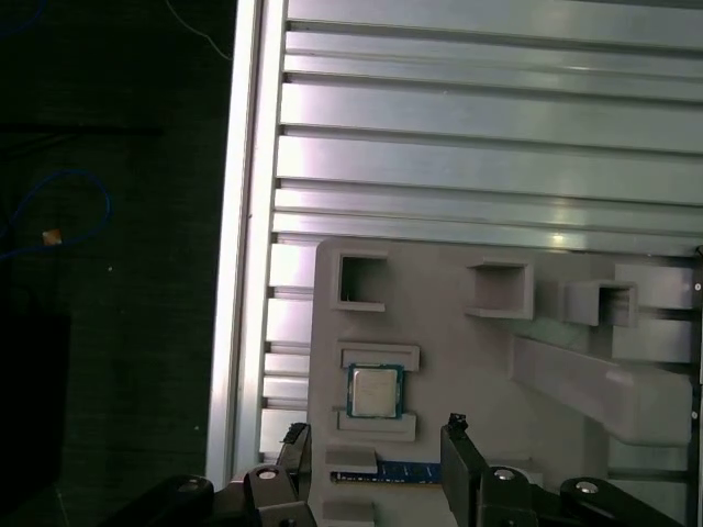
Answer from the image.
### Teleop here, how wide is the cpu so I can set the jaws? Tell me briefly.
roughly 3.8 centimetres

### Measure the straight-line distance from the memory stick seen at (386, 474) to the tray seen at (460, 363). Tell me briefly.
That's roughly 9.2 centimetres.

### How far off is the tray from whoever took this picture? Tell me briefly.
31.1 centimetres from the camera.

